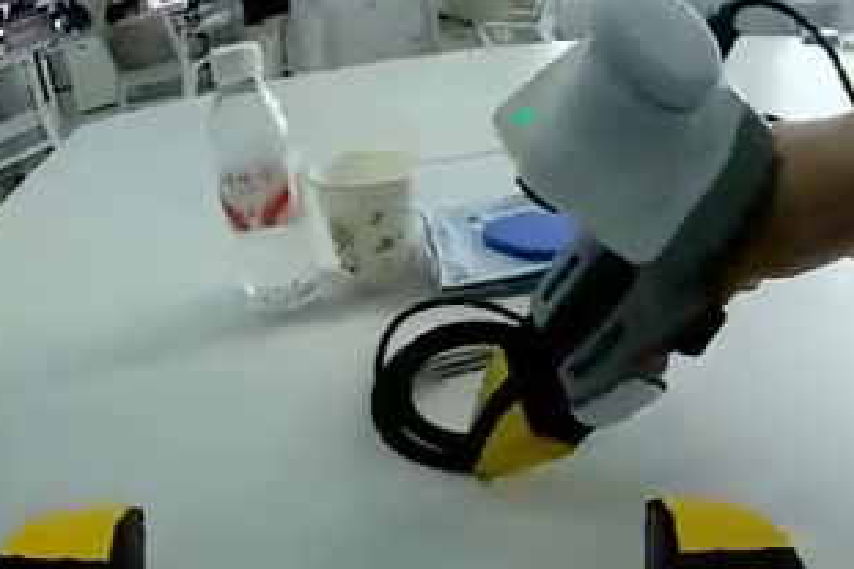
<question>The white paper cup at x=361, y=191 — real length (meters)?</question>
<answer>Approx. 0.097 m.</answer>
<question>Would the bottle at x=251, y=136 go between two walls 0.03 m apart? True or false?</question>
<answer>False.</answer>
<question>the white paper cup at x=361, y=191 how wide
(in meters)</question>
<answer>Approx. 0.056 m.</answer>
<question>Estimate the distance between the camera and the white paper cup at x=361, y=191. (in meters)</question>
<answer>Approx. 0.360 m.</answer>
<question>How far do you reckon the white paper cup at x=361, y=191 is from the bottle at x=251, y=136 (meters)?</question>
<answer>Approx. 0.076 m.</answer>
